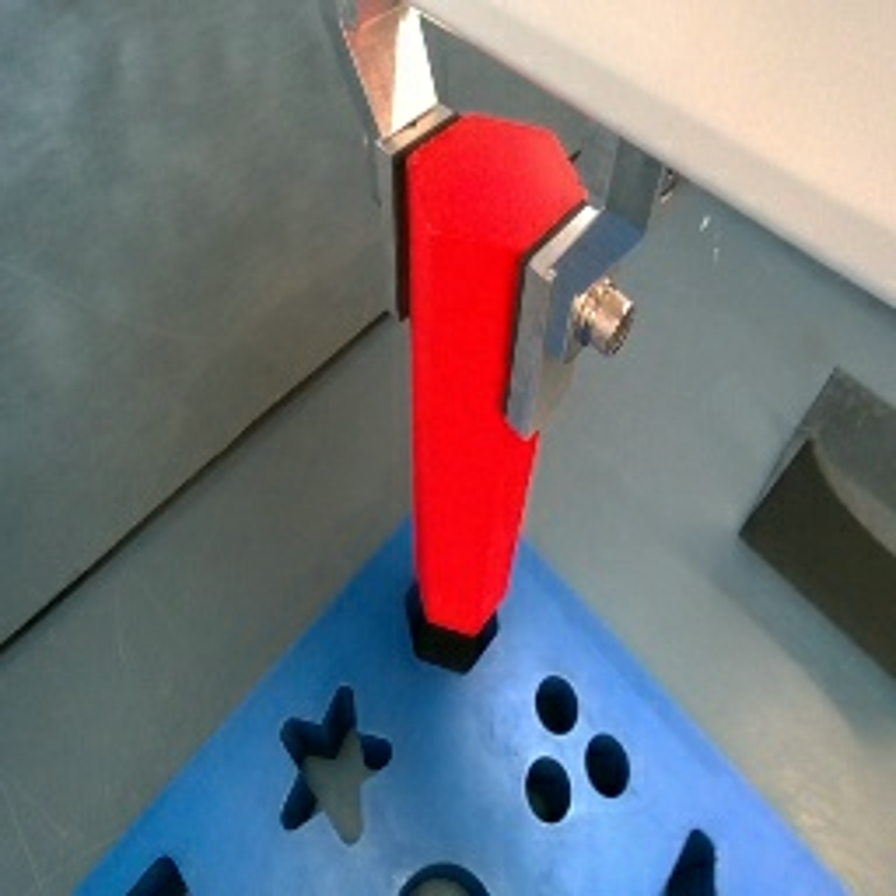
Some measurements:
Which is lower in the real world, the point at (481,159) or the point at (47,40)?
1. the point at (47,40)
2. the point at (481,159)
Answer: 1
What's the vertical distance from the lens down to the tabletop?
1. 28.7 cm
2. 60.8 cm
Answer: 1
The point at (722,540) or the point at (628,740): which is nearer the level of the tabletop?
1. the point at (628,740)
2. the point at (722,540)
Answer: 2
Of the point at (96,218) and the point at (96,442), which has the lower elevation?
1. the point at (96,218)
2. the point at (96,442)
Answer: 2
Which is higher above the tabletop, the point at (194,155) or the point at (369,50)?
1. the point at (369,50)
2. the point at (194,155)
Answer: 1
